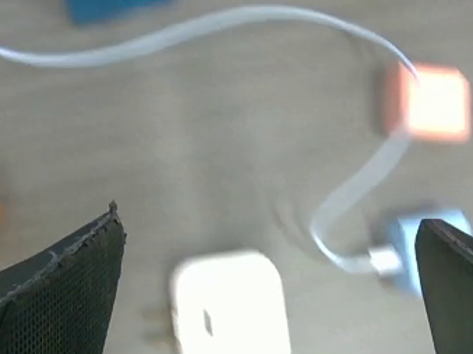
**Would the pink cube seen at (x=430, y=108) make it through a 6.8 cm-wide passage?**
Yep.

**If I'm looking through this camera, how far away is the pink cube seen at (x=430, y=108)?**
Maybe 32.2 cm.

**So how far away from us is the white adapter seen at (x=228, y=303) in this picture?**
It's roughly 28.7 cm from the lens.

